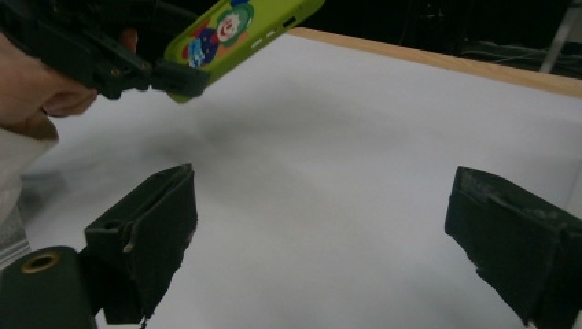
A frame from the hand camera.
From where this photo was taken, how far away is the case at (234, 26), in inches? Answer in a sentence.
The case at (234, 26) lies at roughly 9.4 inches from the camera.
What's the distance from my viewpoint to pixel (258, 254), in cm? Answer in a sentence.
Pixel (258, 254) appears at a camera distance of 22.7 centimetres.
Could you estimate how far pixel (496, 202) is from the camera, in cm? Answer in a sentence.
Pixel (496, 202) has a depth from the camera of 7.3 centimetres.
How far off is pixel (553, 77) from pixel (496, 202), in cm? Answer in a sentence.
The distance from pixel (496, 202) to pixel (553, 77) is 47.5 centimetres.
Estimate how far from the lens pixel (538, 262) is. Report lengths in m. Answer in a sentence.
The distance from the camera to pixel (538, 262) is 0.062 metres.
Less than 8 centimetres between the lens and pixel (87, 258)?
Yep
